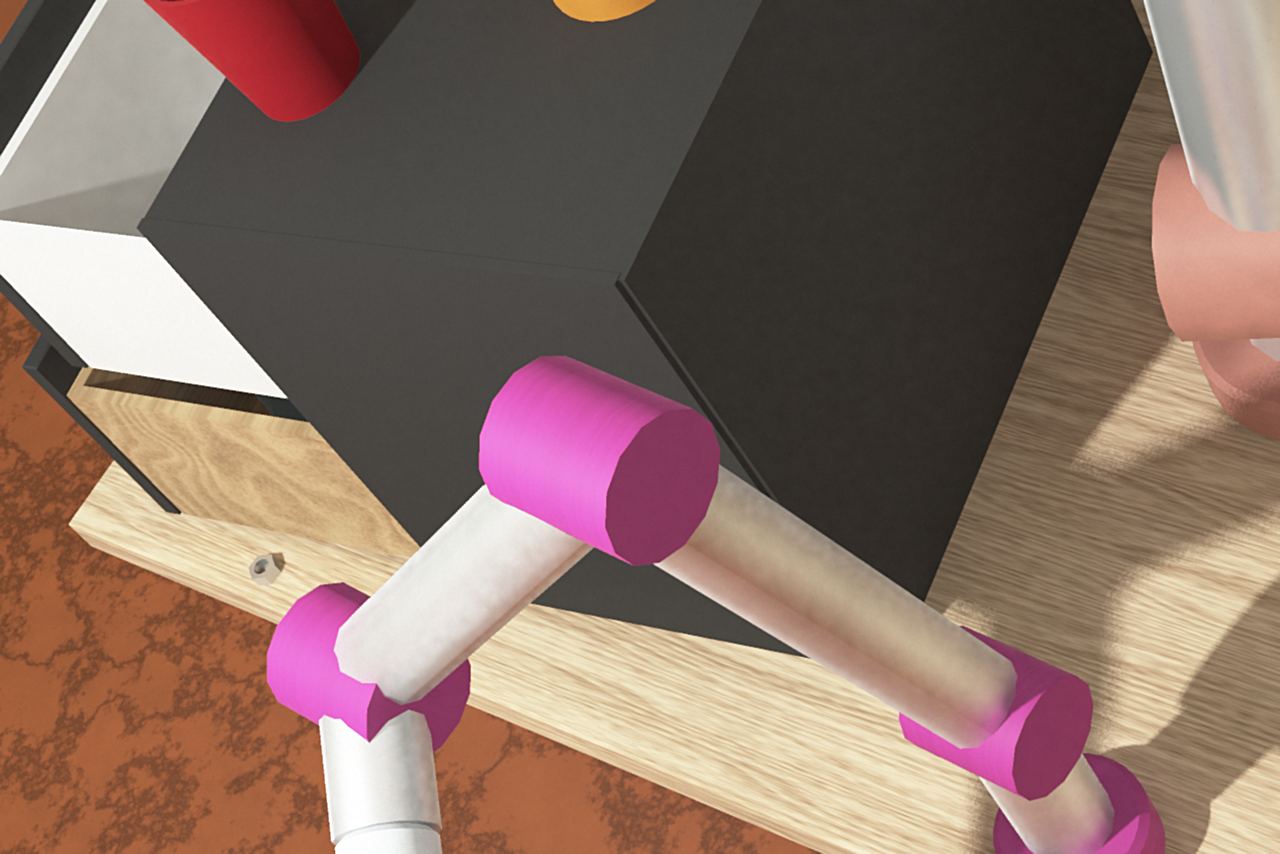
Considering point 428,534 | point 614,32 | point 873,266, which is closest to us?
point 614,32

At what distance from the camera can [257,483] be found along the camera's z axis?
1.668 metres

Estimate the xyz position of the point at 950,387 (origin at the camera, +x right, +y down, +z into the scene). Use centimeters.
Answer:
(16.2, -2.1, 150.3)

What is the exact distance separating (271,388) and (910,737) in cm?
43.1

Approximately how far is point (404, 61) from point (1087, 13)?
1.354 feet

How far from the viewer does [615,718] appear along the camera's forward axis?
1550mm

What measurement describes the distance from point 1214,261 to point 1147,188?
21.3 centimetres

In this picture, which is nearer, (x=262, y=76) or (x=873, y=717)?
(x=262, y=76)

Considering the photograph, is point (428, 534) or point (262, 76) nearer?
point (262, 76)

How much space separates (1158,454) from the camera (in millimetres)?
1500

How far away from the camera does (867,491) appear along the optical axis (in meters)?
1.443

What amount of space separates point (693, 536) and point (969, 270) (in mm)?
497

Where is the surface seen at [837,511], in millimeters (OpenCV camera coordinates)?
(97, 42, 1421)

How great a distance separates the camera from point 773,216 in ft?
4.383

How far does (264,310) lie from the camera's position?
4.656 feet

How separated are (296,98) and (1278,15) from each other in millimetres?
461

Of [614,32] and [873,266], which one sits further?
[873,266]

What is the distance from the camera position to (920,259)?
1.459 meters

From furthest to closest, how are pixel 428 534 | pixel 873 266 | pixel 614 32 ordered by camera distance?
pixel 428 534 → pixel 873 266 → pixel 614 32

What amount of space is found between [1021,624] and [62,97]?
58.6 cm

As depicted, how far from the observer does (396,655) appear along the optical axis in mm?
1143

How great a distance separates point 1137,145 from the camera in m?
1.624

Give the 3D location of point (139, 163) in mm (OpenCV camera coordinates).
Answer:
(-281, -148, 1617)
